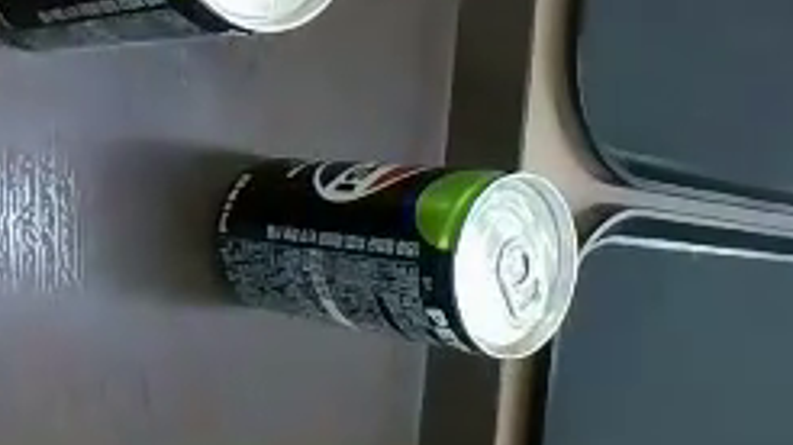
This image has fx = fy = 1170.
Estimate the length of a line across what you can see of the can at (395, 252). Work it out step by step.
Physical span ≈ 4.7 cm
Opposite edges: (390, 329), (402, 165)
Span in the image = √((402 − 390)² + (329 − 165)²) = 164 px
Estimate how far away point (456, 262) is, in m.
0.303
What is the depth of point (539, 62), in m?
0.502
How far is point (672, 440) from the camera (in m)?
0.590
